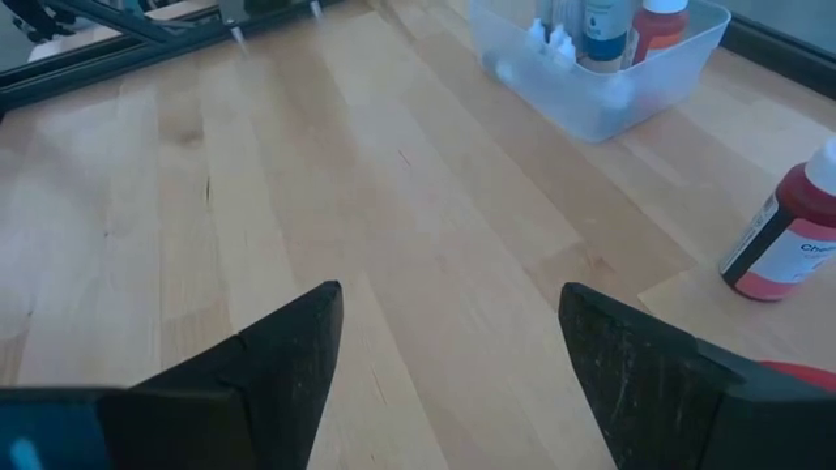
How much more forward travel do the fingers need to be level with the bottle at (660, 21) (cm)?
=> ~23.4cm
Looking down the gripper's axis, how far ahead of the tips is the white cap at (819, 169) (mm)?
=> ~82mm
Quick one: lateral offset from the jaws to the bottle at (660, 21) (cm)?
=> right 16.2cm
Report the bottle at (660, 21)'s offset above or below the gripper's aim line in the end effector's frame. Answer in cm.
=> up 9.3cm
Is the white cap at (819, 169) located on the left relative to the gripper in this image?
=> no
